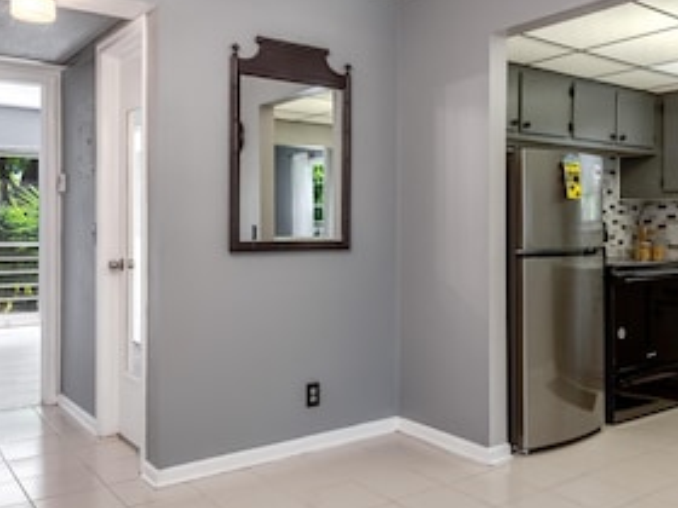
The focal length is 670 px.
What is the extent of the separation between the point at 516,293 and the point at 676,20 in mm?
1743

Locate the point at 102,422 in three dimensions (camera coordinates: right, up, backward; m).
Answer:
(-1.36, -0.97, -4.00)

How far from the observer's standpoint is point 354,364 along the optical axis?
381cm

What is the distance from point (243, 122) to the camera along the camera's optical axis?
11.0 feet

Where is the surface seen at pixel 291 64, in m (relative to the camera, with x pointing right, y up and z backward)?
(-0.24, 1.00, -3.50)

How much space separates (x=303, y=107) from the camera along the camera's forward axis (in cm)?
358

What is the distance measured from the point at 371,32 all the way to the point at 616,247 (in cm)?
304

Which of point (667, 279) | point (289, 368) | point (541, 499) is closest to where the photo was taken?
point (541, 499)

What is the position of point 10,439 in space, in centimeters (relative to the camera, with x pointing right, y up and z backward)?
(-186, -105, -395)

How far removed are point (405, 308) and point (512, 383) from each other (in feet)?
2.45

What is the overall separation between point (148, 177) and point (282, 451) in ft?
5.08

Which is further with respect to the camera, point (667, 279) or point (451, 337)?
point (667, 279)

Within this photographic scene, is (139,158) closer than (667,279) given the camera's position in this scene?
Yes

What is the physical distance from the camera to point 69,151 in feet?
14.9

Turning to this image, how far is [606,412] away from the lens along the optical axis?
13.8ft

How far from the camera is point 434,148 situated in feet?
12.2

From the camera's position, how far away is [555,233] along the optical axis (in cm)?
366

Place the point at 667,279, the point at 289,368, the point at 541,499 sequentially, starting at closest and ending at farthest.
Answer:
1. the point at 541,499
2. the point at 289,368
3. the point at 667,279

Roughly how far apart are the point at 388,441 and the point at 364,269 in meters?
0.99

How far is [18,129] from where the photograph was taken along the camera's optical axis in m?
8.20

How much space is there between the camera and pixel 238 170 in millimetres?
3351

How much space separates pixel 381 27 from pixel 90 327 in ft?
8.24
